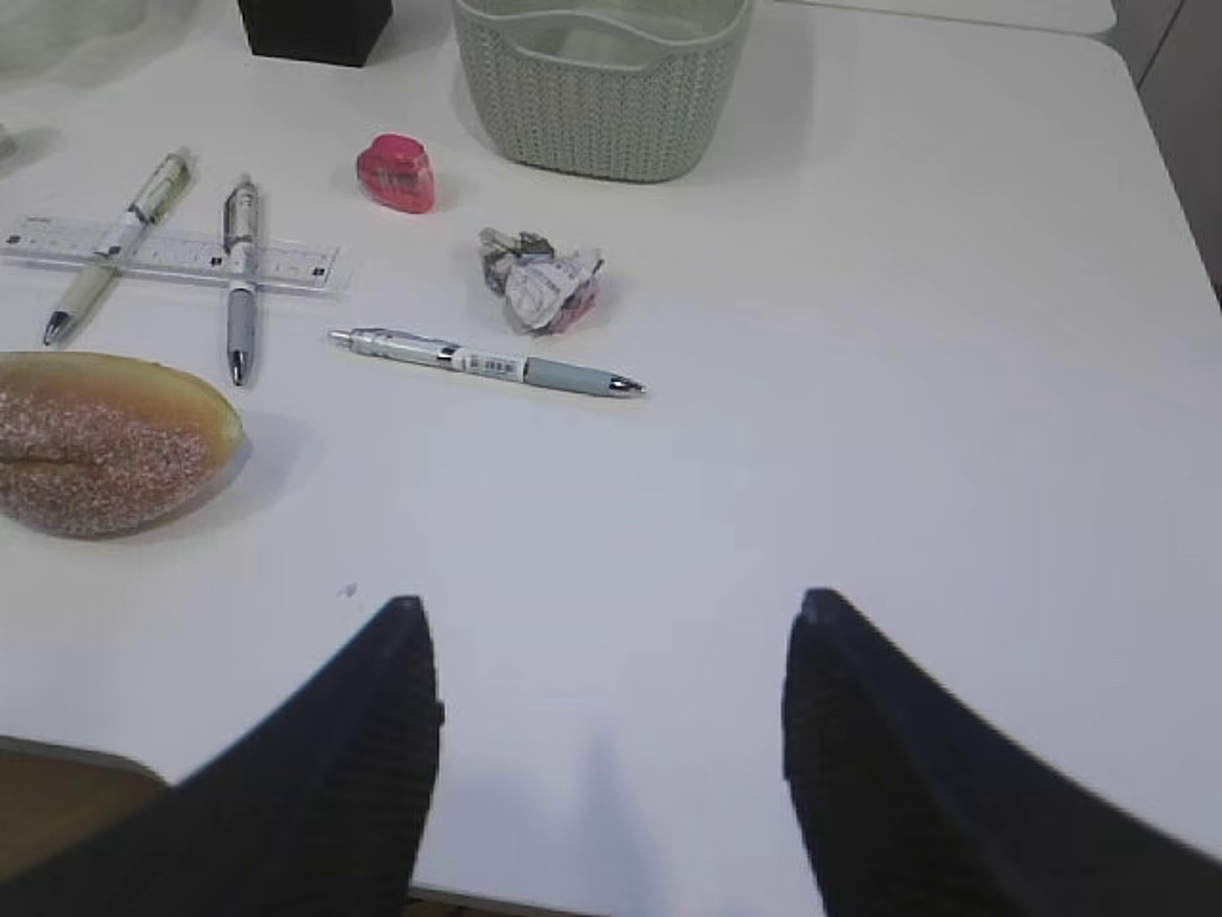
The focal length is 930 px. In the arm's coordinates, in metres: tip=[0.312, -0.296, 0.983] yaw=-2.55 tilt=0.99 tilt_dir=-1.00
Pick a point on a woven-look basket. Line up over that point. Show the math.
Woven-look basket: pixel (587, 86)
Spot straight below the gripper: (567, 862)
Gap right in the picture ≈ 0.005 m
Gap up in the picture ≈ 0.351 m
Picture right, in the arm's axes = (cos(yaw), sin(yaw)) = (cos(-2.55), sin(-2.55)) = (-0.830, -0.558)
Picture up, in the arm's axes = (-sin(yaw), cos(yaw)) = (0.558, -0.830)
Move = gap right · picture right + gap up · picture up = 0.005 · (-0.830, -0.558) + 0.351 · (0.558, -0.830) = (0.192, -0.294) m
Goal = tip + move = (0.312, -0.296) + (0.192, -0.294) = (0.504, -0.590) m
Distance to move = √(0.192² + (-0.294)²) = 0.351 m
Lined up already (within 0.02 m)? 0.351 ≥ 0.02, so no
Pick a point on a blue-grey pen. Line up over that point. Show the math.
Blue-grey pen: pixel (371, 342)
Spot straight below the gripper: (567, 862)
Gap right in the picture ≈ -0.092 m
Gap up in the picture ≈ 0.221 m
Picture right, in the arm's axes = (cos(yaw), sin(yaw)) = (cos(-2.55), sin(-2.55)) = (-0.830, -0.558)
Picture up, in the arm's axes = (-sin(yaw), cos(yaw)) = (0.558, -0.830)
Move = gap right · picture right + gap up · picture up = -0.092 · (-0.830, -0.558) + 0.221 · (0.558, -0.830) = (0.200, -0.132) m
Goal = tip + move = (0.312, -0.296) + (0.200, -0.132) = (0.512, -0.428) m
Distance to move = √(0.200² + (-0.132)²) = 0.240 m
Lined up already (within 0.02 m)? 0.240 ≥ 0.02, so no
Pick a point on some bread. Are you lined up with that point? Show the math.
Bread: pixel (111, 440)
Spot straight below the gripper: (567, 862)
Gap right in the picture ≈ -0.165 m
Gap up in the picture ≈ 0.133 m
Picture right, in the arm's axes = (cos(yaw), sin(yaw)) = (cos(-2.55), sin(-2.55)) = (-0.830, -0.558)
Picture up, in the arm's axes = (-sin(yaw), cos(yaw)) = (0.558, -0.830)
Move = gap right · picture right + gap up · picture up = -0.165 · (-0.830, -0.558) + 0.133 · (0.558, -0.830) = (0.211, -0.018) m
Goal = tip + move = (0.312, -0.296) + (0.211, -0.018) = (0.523, -0.314) m
Distance to move = √(0.211² + (-0.018)²) = 0.212 m
Lined up (within 0.02 m)? 0.212 ≥ 0.02, so no
